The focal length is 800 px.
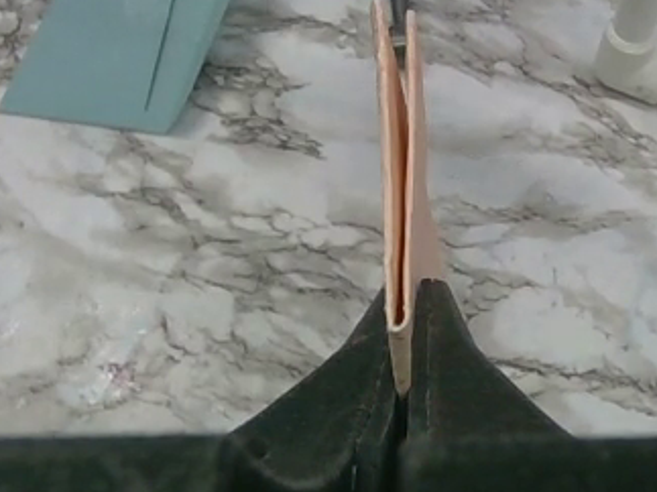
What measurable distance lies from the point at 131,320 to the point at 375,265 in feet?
0.454

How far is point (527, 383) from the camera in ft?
1.401

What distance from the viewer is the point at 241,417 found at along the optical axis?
43.5 cm

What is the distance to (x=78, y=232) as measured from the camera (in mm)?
492

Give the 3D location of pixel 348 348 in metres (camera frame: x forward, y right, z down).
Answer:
(0.109, 0.003, 0.014)

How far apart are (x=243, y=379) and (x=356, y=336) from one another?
339 mm

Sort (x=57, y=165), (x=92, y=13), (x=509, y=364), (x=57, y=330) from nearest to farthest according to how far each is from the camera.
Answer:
(x=509, y=364)
(x=57, y=330)
(x=57, y=165)
(x=92, y=13)

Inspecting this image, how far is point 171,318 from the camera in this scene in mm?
463

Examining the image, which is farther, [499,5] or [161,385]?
[499,5]

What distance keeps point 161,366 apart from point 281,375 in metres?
0.065

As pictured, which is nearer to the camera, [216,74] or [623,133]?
[623,133]

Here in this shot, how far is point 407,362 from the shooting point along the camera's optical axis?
0.336 feet

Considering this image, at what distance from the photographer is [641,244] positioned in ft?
1.491

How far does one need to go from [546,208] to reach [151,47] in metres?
0.283

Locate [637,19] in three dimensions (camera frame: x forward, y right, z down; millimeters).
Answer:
(438, 180, -132)

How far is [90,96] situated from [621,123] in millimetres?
343

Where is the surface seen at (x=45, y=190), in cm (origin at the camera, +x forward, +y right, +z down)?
(50.7, -16.7, -3.5)

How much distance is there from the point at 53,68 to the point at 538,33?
1.063 ft

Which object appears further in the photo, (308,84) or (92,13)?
(92,13)

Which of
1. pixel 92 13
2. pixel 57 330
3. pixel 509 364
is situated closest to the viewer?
pixel 509 364

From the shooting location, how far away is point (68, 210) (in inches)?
19.68

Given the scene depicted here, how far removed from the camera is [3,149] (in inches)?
20.59

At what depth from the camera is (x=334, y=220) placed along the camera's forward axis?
1.578ft
